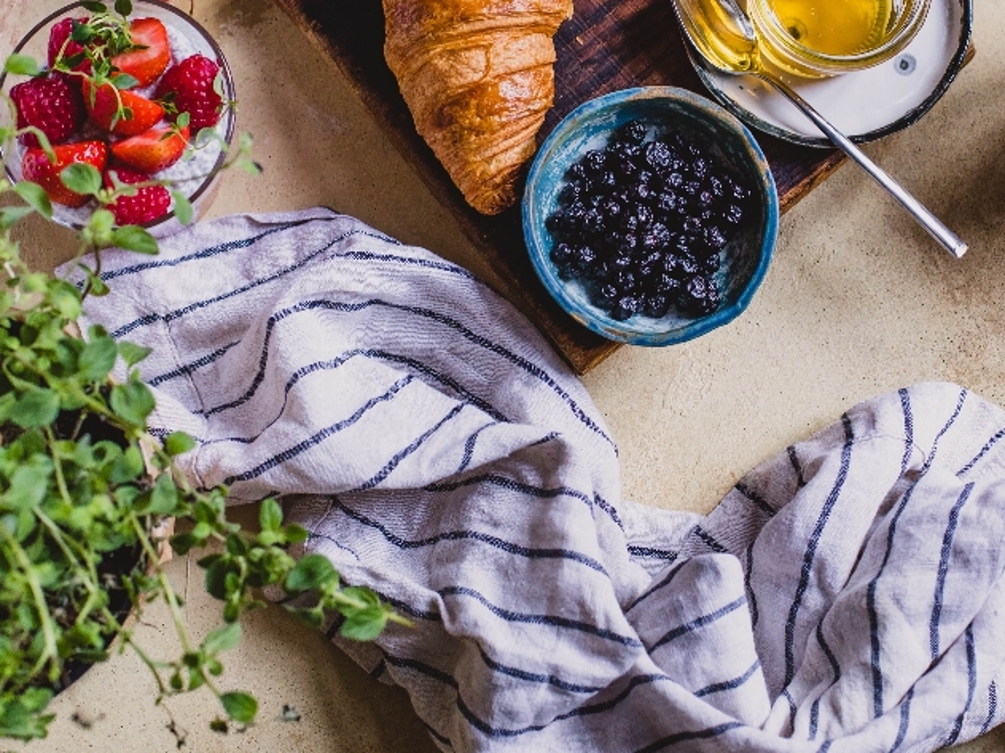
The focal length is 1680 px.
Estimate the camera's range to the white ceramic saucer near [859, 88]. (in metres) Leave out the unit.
0.60
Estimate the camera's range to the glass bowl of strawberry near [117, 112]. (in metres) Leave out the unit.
0.54
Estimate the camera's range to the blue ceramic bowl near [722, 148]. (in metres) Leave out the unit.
0.59
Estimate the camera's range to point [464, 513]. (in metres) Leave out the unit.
0.58
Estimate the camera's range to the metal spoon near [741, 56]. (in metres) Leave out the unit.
0.59
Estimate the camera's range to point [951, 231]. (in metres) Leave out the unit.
0.62
